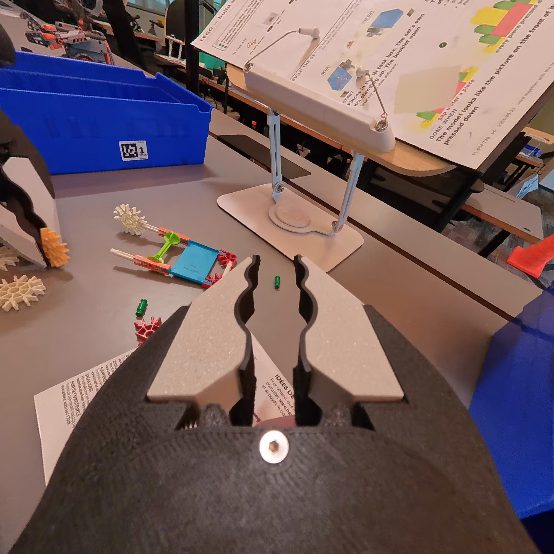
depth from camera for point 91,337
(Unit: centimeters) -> 20.4 cm
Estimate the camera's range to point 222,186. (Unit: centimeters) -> 44.7 cm
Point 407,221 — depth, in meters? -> 0.527 m
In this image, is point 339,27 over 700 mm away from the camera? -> no
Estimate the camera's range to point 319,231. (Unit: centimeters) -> 39.8 cm
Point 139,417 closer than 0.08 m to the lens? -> yes
